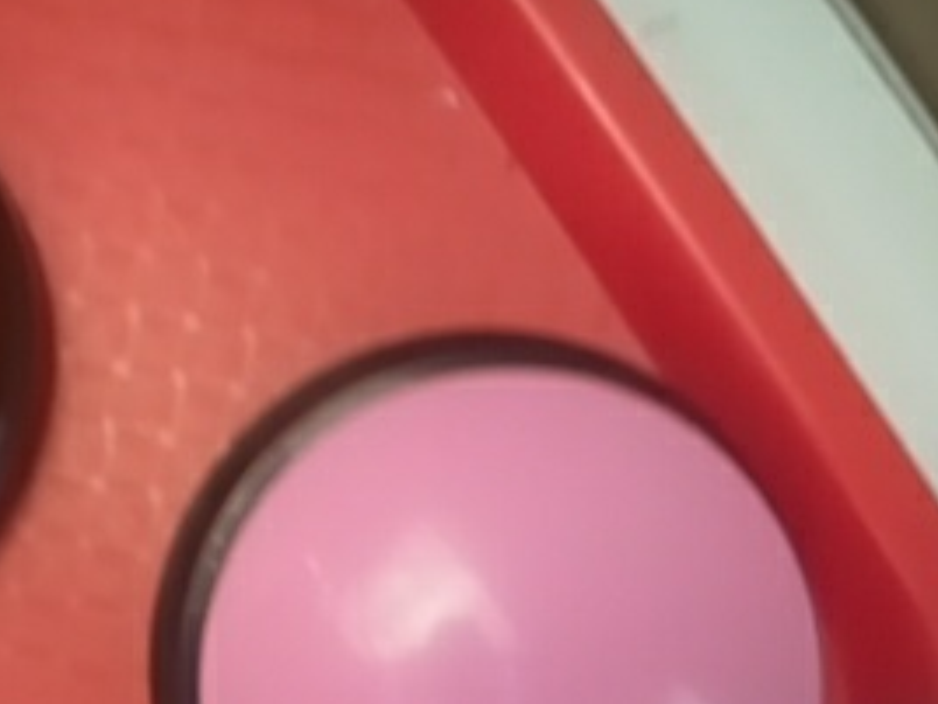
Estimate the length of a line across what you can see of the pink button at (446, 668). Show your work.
Real size ≈ 7.6 cm
Opposite edges: (159, 668), (820, 668)
Apparent size = 820 − 159 = 661 px
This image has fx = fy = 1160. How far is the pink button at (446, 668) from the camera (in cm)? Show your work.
Distance = focal length × real size ÷ apparent size = 1160 × 7.6 ÷ 661 = 13.3 cm
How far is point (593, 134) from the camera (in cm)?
15.3
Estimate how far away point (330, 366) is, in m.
0.17
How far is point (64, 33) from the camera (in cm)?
16.4
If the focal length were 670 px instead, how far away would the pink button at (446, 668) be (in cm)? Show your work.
Distance = focal length × real size ÷ apparent size = 670 × 7.6 ÷ 661 = 7.7 cm
